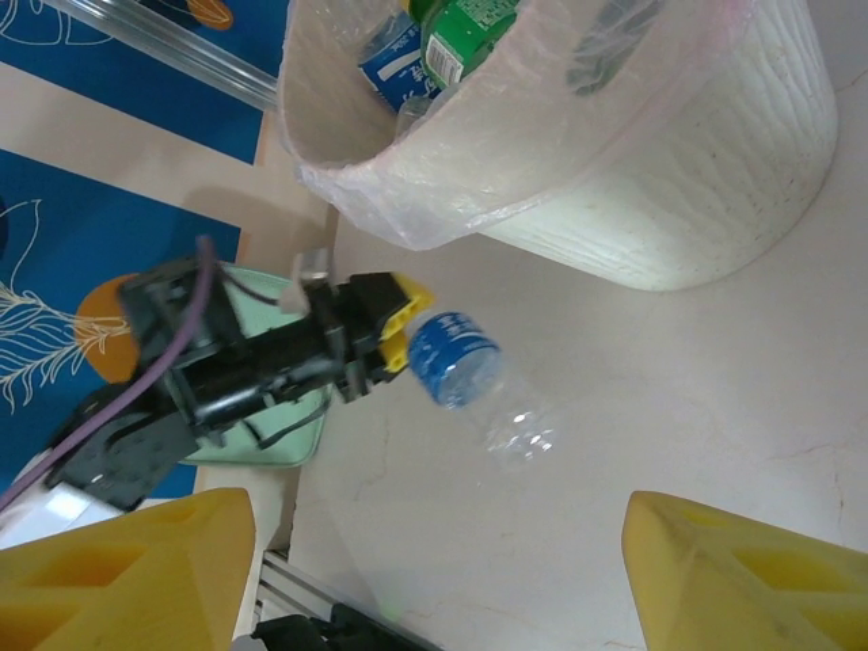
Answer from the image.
Input: How far is the green bottle seen at column 463, row 30 displaced sideways from the gripper fingers?
Output: Right: 1.2 cm.
Input: Vertical misalignment, gripper frame, to the green bottle seen at column 463, row 30: how much and which way?
Output: Up: 8.5 cm.
Input: What is the forward (approach-axis) distance from the jaw tips to the green bottle seen at column 463, row 30?
Output: Approximately 23.0 cm.
